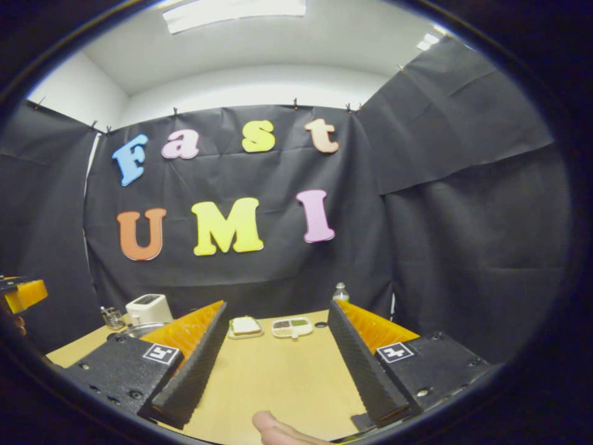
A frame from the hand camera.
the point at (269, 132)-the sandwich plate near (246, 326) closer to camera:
sandwich plate near (246, 326)
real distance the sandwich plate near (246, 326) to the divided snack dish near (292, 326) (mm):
186
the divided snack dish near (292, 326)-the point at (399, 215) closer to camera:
divided snack dish near (292, 326)
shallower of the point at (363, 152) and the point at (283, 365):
point at (283, 365)
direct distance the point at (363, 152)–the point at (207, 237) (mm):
1101
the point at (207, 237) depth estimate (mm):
963
